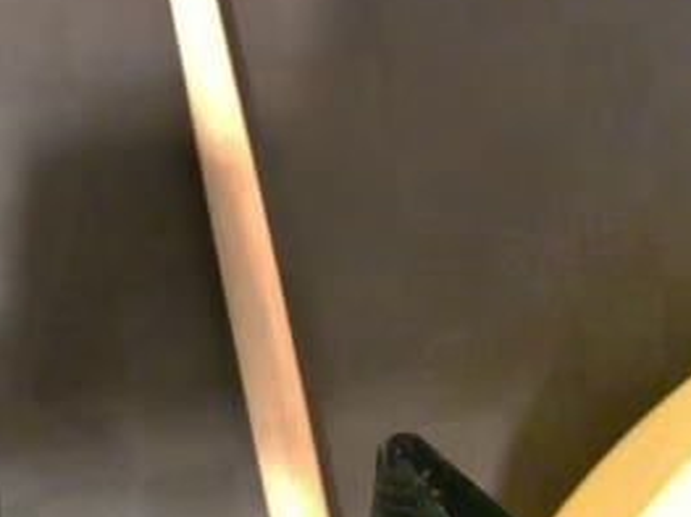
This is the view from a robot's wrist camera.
What's the z-distance of point x=51, y=153 from the camera?

About 0.096 meters from the camera.

Where in the image can you see a wooden chopstick? Write "missing" for anything that's not in the picture.

x=229, y=208

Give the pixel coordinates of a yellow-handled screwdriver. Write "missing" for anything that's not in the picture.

missing

For this image, is the camera closer to point x=122, y=14 or not, when compared with point x=631, y=74?

Yes.

